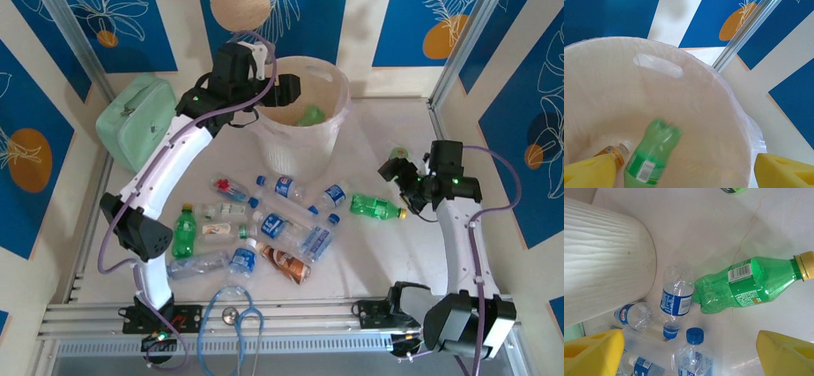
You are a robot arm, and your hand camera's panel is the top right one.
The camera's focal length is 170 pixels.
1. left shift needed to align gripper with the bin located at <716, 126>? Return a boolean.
false
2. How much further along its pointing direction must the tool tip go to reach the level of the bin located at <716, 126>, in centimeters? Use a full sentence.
Along the tool axis, the bin located at <716, 126> sits beyond the tool tip by 16.2 centimeters.
